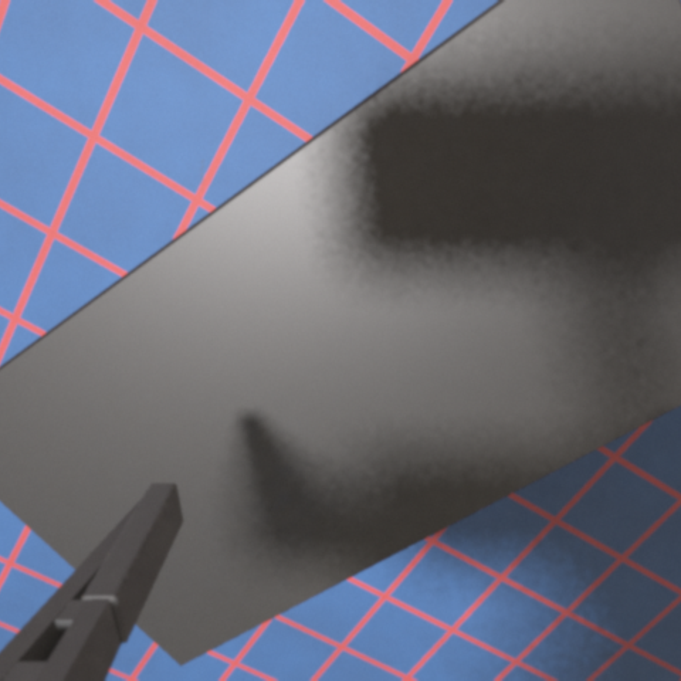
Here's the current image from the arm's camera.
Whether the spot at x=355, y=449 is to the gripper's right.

no

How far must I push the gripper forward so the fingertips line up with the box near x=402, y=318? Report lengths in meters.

That'd be 0.040m.

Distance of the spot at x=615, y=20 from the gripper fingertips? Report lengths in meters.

0.099m away.

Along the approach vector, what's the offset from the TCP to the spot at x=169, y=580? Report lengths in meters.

0.038m in the pointing direction.

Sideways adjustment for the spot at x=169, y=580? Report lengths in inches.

2.8in to the left, approximately.

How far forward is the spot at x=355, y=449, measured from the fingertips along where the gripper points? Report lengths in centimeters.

3.9cm in the pointing direction.

